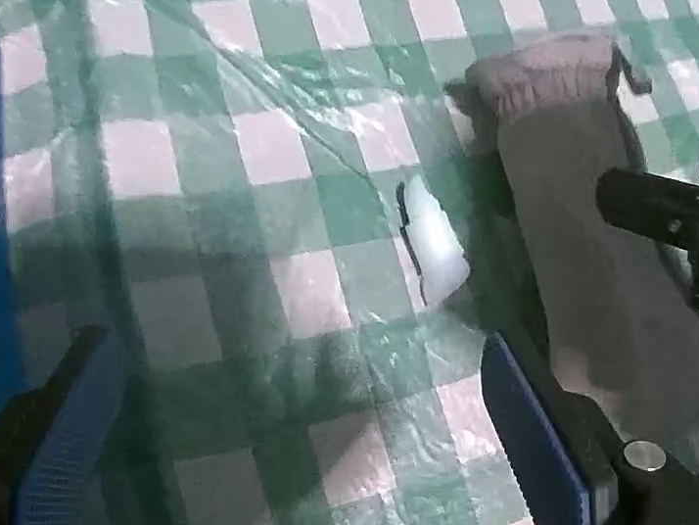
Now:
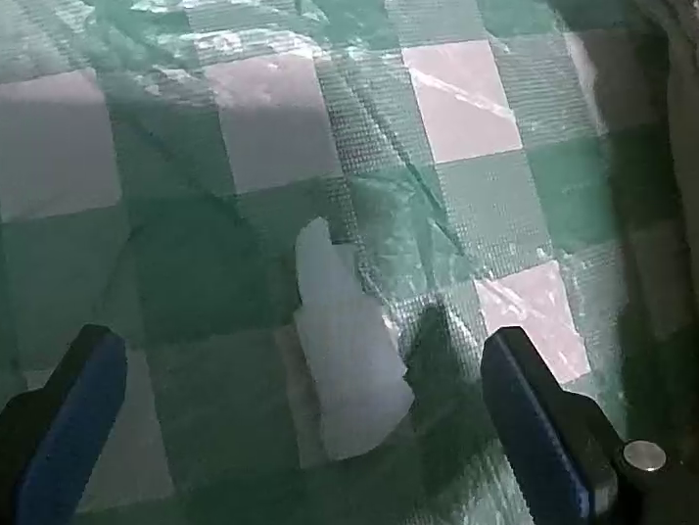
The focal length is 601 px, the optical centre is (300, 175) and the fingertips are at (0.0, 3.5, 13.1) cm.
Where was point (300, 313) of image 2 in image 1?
[409, 225]
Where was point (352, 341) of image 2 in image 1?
[439, 232]
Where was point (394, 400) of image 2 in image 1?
[461, 266]
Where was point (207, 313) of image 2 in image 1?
[360, 230]
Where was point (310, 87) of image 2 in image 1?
[399, 119]
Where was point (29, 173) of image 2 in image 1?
[259, 160]
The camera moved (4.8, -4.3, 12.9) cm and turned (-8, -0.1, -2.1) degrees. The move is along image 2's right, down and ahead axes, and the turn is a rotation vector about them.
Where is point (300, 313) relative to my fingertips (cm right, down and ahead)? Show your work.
Match in image 1: (409, 225)
Lens distortion: small
Without the rotation = (409, 225) rotated by (8, 0.1, 2.1) degrees = (409, 145)
Parallax in y = 145 - 313 = -168 px
Pixels from centre = 145 - 175 = -30 px
Depth = (focal length * move down - pixels from centre * move ahead) / parallax = (601 * (-4.3) - (-30) * 12.9) / (-168) = (-2584.3 - (-387)) / (-168) = -2197.3 / (-168) = 13.1 cm
Right of the camera = (x - centre x) * depth / focal length = (300 - 300) * 13.1 / 601 = 0.0 cm
Down from the camera = (y - centre y) * depth / focal length = (313 - 175) * 13.1 / 601 = 3.0 cm
Offset = (right, down, depth) - fingertips = (0.0, 3.0, 13.1) - (0.0, 3.5, 13.1) = (0.0, -0.5, 0.0) cm
Would the fingertips close on that exact spot? yes
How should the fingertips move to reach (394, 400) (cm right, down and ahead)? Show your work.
Match in image 1: (461, 266)
Lens distortion: significant, but it mostly cancels in the depth
Without the rotation = (461, 266) rotated by (8, 0.1, 2.1) degrees = (458, 187)
Parallax in y = 187 - 400 = -213 px
Pixels from centre = 187 - 175 = 12 px
Depth = (focal length * move down - pixels from centre * move ahead) / parallax = (601 * (-4.3) - 12 * 12.9) / (-213) = (-2584.3 - 154.8) / (-213) = -2739.1 / (-213) = 12.9 cm
Right of the camera: about 2.1 cm
Down from the camera: about 5.1 cm
Offset = (right, down, depth) - fingertips = (2.1, 5.1, 12.9) - (0.0, 3.5, 13.1) = (2.1, 1.6, -0.2) cm
Would the fingertips close on that exact spot? maybe
